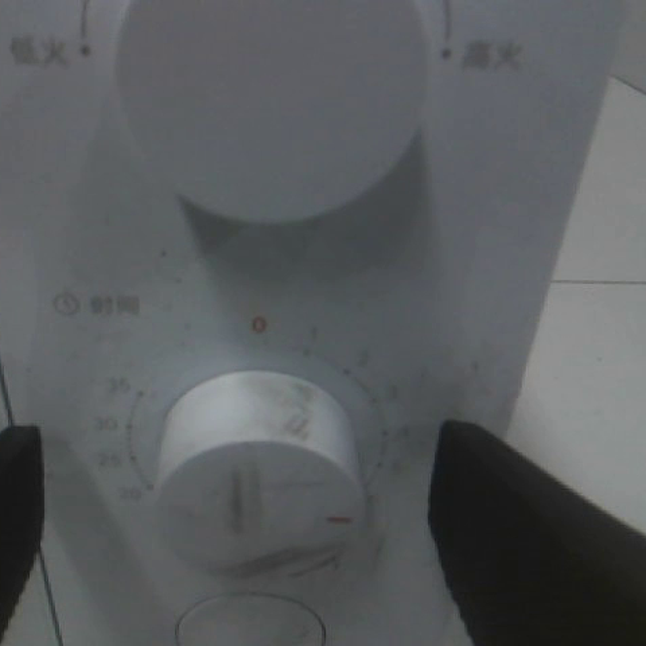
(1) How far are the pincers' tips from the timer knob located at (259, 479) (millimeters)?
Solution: 9
